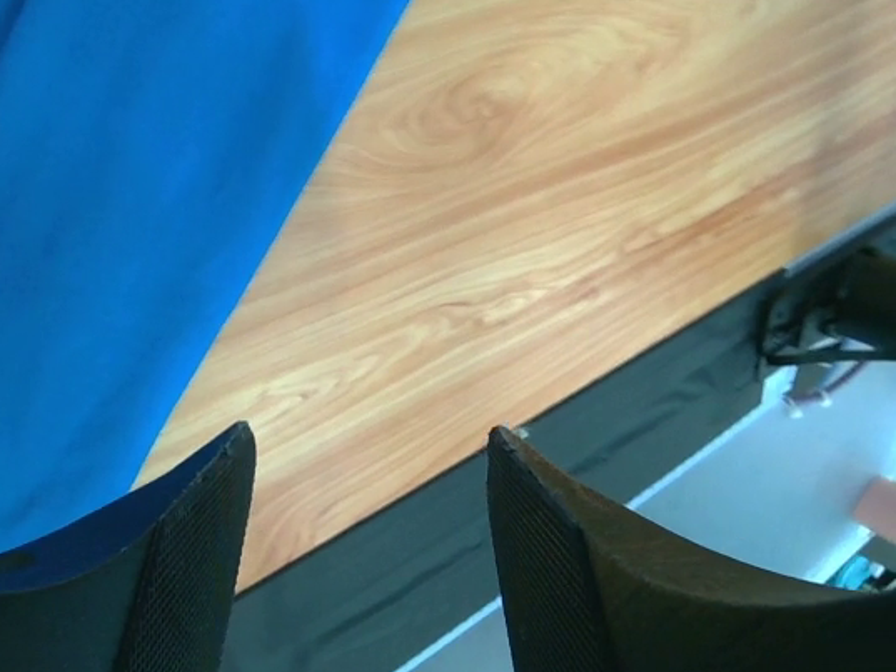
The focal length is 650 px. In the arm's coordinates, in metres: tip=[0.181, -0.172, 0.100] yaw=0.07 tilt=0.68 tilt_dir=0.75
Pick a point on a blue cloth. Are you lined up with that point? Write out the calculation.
Blue cloth: pixel (79, 137)
Spot straight below the gripper: (229, 315)
Gap right in the picture ≈ -0.037 m
Gap up in the picture ≈ 0.060 m
Picture right, in the arm's axes = (cos(yaw), sin(yaw)) = (cos(0.07), sin(0.07)) = (0.998, 0.070)
Picture up, in the arm's axes = (-sin(yaw), cos(yaw)) = (-0.070, 0.998)
Move = gap right × picture right + gap up × picture up = -0.037 × (0.998, 0.070) + 0.060 × (-0.070, 0.998) = (-0.041, 0.057) m
Goal = tip + move = (0.181, -0.172) + (-0.041, 0.057) = (0.140, -0.115) m
Distance to move = √((-0.041)² + 0.057²) = 0.070 m
Lined up (within 0.02 m)? 0.070 ≥ 0.02, so no
